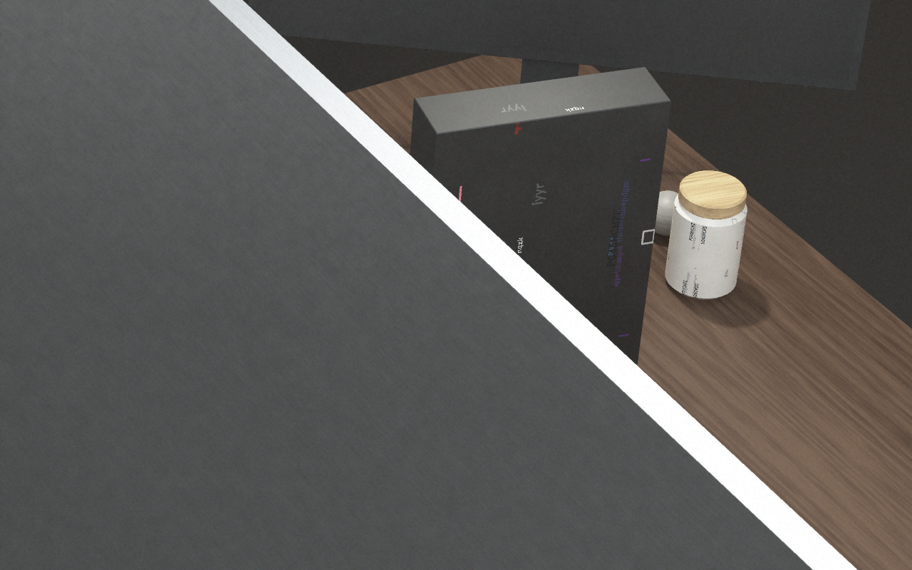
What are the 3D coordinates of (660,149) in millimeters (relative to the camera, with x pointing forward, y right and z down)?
(2434, 171, -114)

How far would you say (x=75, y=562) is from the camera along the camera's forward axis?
2.424 metres

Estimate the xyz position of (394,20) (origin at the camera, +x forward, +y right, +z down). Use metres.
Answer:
(2.767, -0.059, -0.252)

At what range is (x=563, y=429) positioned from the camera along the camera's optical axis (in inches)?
65.41

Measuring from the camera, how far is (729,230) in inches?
103.54

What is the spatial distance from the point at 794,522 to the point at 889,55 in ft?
9.291

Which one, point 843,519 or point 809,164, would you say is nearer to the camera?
point 843,519

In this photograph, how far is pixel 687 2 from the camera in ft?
8.959

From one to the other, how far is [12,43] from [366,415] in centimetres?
52.3

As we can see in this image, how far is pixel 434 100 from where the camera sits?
7.822 ft

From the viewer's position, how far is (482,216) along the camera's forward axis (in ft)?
7.906

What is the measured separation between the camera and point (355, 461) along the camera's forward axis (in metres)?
1.908

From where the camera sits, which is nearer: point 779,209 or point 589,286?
point 589,286

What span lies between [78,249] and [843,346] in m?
0.765

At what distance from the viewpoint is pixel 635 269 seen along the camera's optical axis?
2503 mm

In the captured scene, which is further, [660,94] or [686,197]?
[686,197]

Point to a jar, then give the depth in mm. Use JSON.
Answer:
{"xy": [707, 235], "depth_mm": 2628}
